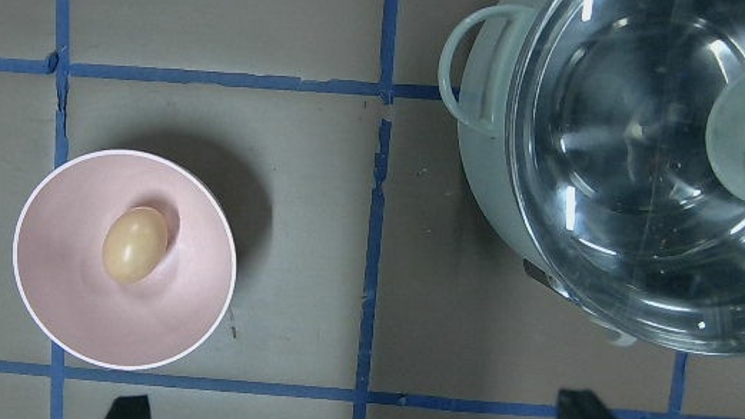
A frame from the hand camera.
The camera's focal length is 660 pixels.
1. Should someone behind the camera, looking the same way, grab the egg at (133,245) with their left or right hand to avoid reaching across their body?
left
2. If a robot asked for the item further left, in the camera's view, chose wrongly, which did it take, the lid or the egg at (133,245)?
the lid
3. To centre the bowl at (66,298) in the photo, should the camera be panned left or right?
left
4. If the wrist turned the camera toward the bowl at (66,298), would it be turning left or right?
left
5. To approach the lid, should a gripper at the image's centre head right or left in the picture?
right
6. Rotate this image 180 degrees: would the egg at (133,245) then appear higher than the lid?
yes
